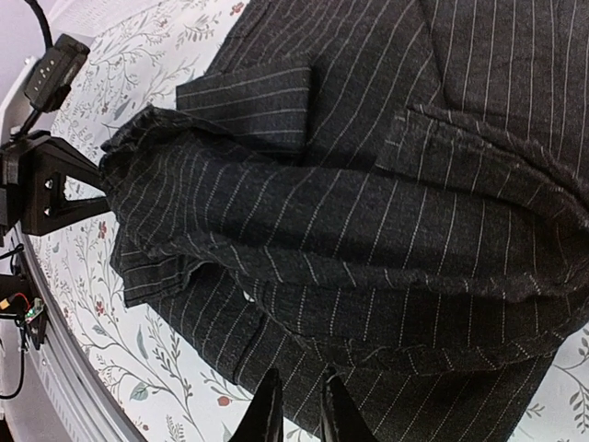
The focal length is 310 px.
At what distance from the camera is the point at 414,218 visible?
0.342ft

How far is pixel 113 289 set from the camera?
246mm

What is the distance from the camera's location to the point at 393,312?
10.2 cm

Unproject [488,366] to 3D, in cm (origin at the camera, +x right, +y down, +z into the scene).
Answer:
(6.8, 5.2, 8.8)

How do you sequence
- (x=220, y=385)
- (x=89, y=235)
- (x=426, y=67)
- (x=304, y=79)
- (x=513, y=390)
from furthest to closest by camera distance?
(x=89, y=235) → (x=220, y=385) → (x=304, y=79) → (x=426, y=67) → (x=513, y=390)

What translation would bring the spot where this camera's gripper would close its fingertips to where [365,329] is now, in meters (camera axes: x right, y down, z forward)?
(0.023, -0.014, 0.010)

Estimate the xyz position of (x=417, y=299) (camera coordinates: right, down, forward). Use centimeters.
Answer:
(4.2, 2.8, 10.0)

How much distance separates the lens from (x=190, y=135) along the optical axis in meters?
0.161

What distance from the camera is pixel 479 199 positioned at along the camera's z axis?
10.2 cm

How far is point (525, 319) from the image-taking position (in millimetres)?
84

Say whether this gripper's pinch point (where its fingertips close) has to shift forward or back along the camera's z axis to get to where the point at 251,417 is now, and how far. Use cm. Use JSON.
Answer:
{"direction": "back", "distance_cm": 3.0}

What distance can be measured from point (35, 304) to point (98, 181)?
282mm

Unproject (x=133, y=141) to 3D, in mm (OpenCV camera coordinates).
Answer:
(-97, -47, 167)

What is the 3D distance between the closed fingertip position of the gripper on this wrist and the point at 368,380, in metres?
0.041

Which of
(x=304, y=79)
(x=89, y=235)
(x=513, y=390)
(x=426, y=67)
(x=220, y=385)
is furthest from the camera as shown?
(x=89, y=235)

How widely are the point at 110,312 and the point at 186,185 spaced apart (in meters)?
0.184

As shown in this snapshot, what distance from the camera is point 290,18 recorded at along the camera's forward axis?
0.617 feet

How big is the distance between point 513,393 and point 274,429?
0.101 meters

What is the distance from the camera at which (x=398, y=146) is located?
0.122 meters

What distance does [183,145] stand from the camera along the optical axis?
0.518ft

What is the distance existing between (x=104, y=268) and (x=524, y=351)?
0.316m

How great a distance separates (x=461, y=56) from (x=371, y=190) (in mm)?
98

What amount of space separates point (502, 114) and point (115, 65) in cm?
43.7

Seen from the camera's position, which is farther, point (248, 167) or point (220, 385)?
point (220, 385)

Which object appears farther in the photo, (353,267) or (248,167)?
(248,167)

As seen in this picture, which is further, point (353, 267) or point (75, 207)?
point (75, 207)

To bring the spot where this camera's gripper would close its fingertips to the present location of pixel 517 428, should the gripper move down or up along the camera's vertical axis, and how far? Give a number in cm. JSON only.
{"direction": "down", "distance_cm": 4.8}
